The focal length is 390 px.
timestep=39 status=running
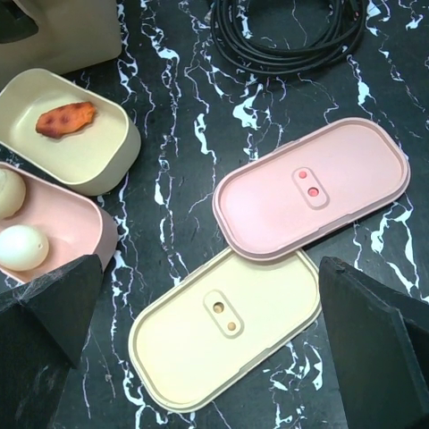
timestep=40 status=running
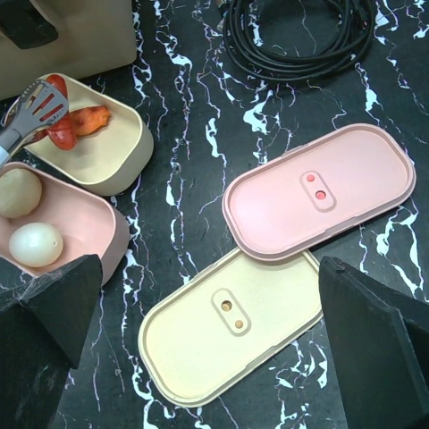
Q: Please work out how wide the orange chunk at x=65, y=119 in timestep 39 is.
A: 0.035 m.
